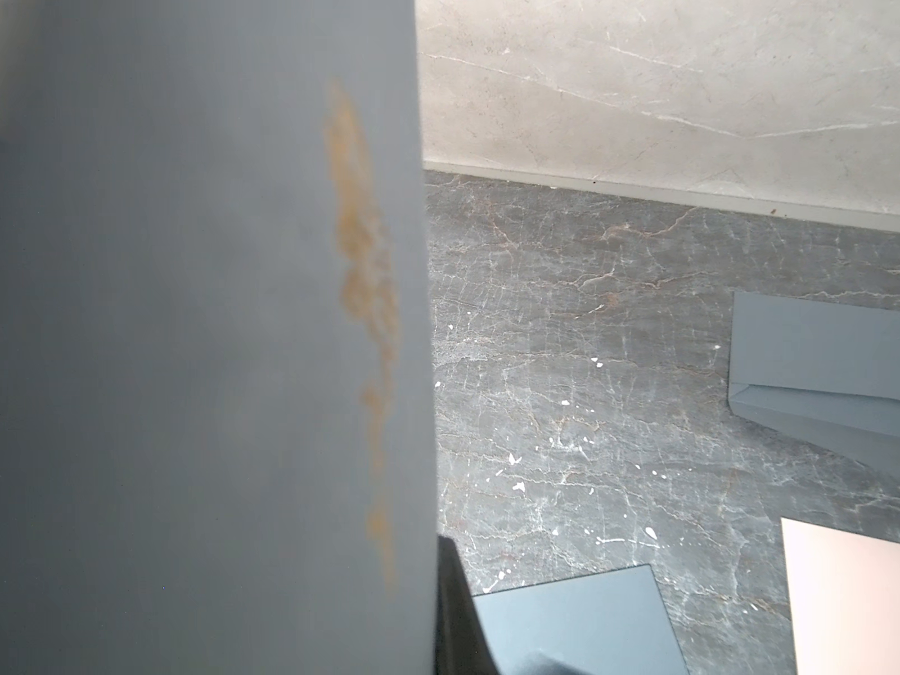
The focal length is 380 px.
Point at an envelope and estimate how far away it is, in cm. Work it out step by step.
Position in the image: (876, 385)
Opposite edges: (858, 460), (876, 309)
Apparent size = sqrt((876 - 858)**2 + (460 - 309)**2) = 152 px
Actual size ~ 13.4 cm
Distance from the camera = focal length * actual size / apparent size = 380 * 13.4 / 152 = 33.5 cm
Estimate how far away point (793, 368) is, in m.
0.338
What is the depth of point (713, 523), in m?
0.310
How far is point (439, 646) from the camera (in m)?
0.064
